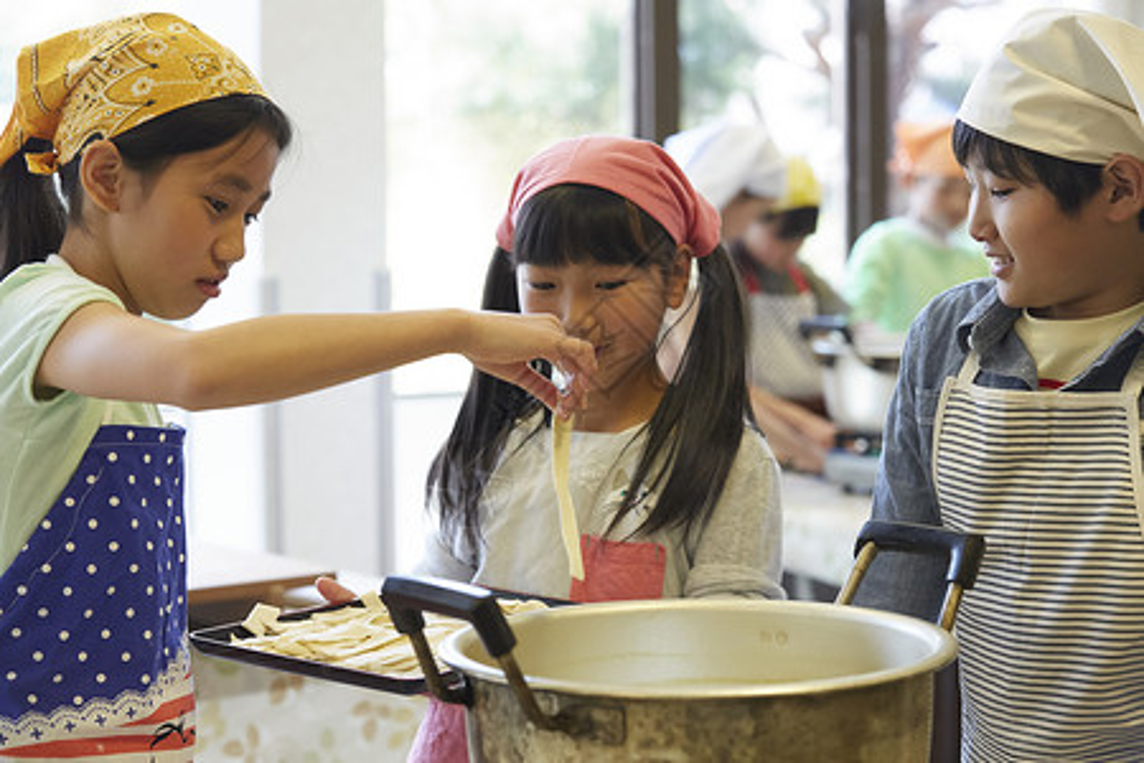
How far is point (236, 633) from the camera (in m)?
1.065
